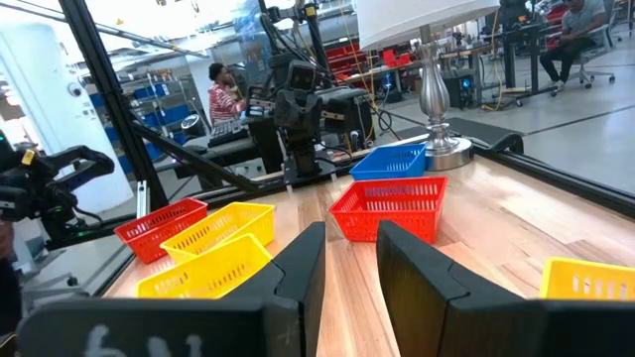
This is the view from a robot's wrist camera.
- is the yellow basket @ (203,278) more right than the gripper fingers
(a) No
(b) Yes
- a
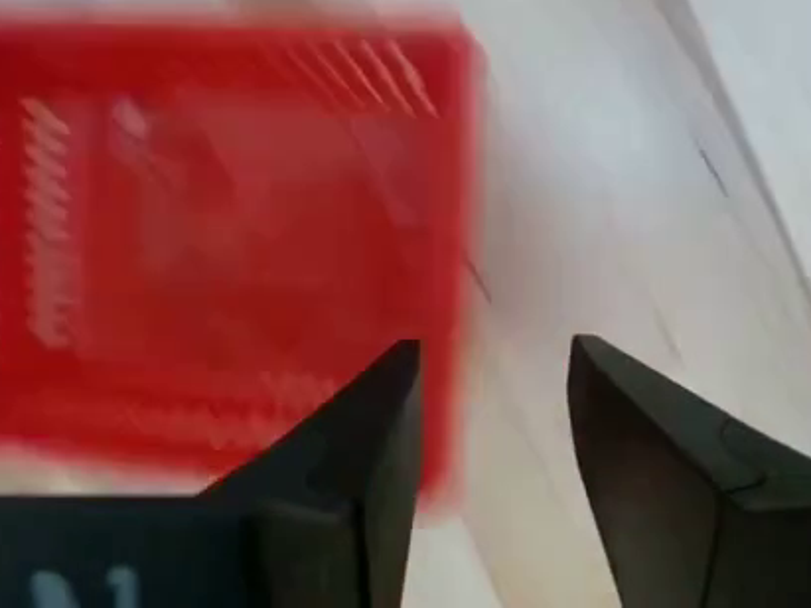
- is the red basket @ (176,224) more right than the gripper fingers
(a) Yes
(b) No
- b
